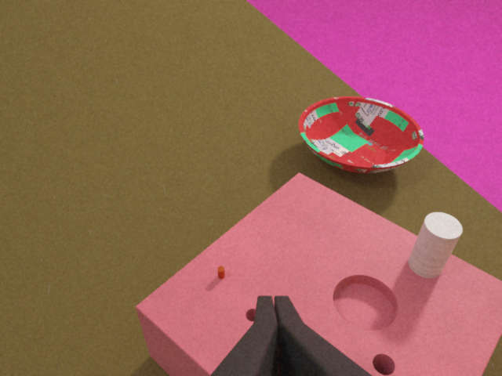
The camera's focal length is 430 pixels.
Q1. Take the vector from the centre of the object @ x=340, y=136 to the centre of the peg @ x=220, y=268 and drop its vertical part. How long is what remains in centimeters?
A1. 23

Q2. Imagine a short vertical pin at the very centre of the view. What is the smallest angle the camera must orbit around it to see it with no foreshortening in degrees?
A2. 43

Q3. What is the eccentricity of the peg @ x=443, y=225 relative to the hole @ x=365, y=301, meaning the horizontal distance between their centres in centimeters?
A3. 5

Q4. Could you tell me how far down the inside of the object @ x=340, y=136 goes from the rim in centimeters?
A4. 3

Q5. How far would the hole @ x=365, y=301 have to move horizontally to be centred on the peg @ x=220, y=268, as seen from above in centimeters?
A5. 8

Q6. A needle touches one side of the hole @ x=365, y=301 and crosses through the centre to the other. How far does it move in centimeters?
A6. 4

